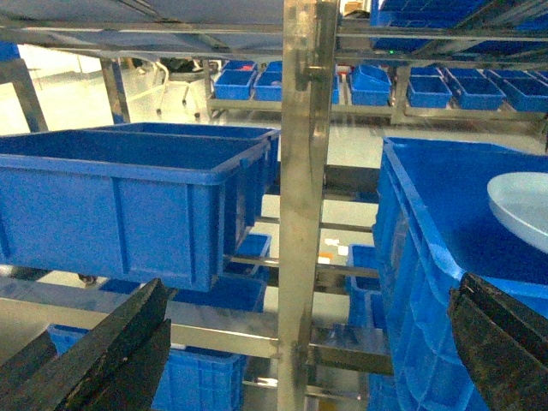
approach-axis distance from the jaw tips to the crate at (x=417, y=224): 207mm.
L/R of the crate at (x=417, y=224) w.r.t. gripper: Right.
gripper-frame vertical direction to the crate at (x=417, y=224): Down.
